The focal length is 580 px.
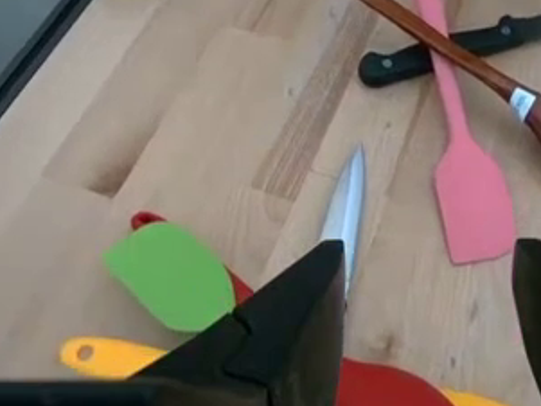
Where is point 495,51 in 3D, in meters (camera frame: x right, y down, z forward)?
(0.139, -0.094, 0.338)

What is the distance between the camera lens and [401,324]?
0.28 m

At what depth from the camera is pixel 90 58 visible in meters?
0.38

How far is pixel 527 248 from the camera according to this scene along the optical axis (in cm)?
9.6

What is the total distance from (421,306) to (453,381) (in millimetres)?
39

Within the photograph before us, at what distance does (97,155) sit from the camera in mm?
350

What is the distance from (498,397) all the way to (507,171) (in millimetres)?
121

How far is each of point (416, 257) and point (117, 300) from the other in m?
0.15

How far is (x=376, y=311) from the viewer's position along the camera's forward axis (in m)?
0.29

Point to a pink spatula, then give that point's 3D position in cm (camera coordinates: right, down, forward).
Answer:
(459, 144), at (10.5, -3.2, 31.1)

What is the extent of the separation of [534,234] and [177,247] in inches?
7.23

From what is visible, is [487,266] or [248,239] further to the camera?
[248,239]

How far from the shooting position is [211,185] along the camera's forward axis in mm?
332

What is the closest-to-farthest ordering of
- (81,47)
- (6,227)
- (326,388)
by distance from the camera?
(326,388) → (6,227) → (81,47)

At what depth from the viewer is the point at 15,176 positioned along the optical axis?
35.1 cm

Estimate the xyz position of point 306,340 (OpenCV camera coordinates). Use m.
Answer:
(0.005, 0.017, 0.073)

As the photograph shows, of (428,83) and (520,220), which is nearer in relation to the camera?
(520,220)

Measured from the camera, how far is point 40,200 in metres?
0.34

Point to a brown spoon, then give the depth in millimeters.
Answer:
(486, 70), 309 millimeters
